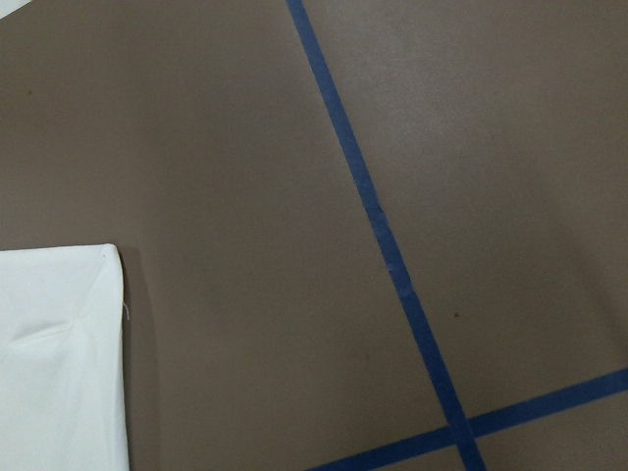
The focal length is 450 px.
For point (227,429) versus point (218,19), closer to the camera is point (227,429).
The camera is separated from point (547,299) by 24.2 centimetres.
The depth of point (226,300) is 28.7 centimetres.
